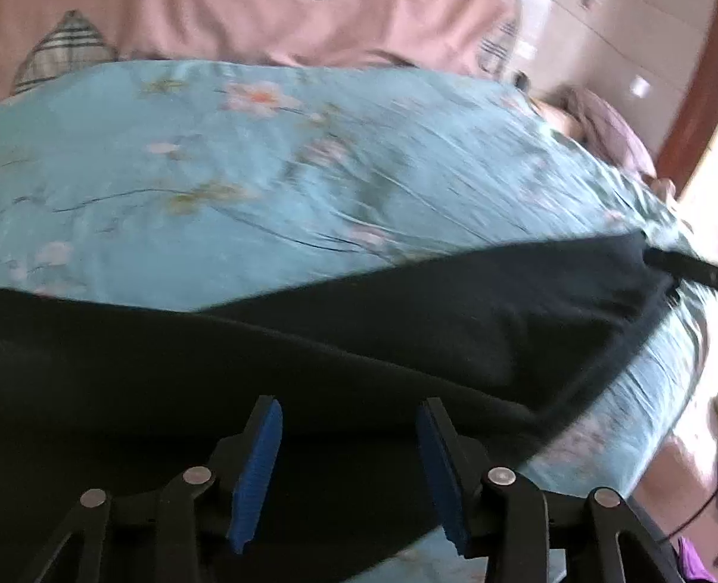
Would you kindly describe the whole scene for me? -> A large piece of black fabric is spread over a light blue sheet with a floral pattern, on what looks like a bed. Pink fabric with plaid sections lies along the far edge, and a bundled purplish cloth sits near the tiled wall at the back right. Dark gripper fingers with blue pads reach in from the bottom of the view.
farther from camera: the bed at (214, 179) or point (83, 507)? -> bed at (214, 179)
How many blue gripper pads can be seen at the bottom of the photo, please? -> Two blue pads.
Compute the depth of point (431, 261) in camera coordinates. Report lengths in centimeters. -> 26.6
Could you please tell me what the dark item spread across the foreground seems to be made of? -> It seems to be made of soft, black fabric.
